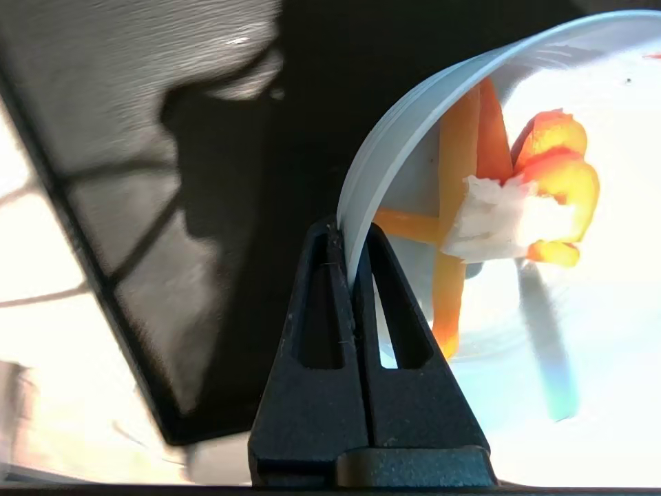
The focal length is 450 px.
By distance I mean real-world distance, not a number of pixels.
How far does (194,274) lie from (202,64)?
0.092 meters

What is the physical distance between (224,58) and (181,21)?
2.0 cm

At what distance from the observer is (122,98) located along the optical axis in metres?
0.174

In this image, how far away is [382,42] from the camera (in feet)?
0.584

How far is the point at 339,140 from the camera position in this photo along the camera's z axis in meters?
0.191

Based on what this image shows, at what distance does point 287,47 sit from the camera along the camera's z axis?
17.4 cm

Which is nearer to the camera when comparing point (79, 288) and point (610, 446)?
point (79, 288)

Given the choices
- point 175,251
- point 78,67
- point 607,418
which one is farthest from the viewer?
point 607,418

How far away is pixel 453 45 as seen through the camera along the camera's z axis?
18.3cm

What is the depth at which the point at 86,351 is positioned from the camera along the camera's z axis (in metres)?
0.223

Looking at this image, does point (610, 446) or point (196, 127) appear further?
point (610, 446)

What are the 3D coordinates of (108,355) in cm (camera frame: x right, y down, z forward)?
(-11.4, 5.5, 22.4)

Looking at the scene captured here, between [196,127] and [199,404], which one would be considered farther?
[199,404]

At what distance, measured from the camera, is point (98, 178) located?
186mm

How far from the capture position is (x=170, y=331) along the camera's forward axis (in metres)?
0.219

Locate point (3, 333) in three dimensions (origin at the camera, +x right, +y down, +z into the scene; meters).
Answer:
(-0.162, 0.042, 0.212)

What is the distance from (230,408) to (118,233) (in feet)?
0.359

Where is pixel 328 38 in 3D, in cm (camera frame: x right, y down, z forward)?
(-0.1, -8.1, 17.5)

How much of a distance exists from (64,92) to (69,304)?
101mm

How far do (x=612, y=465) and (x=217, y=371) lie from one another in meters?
0.275

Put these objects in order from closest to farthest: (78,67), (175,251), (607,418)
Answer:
(78,67)
(175,251)
(607,418)

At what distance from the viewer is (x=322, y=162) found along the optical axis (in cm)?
19.4

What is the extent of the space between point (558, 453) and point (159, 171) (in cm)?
29.8
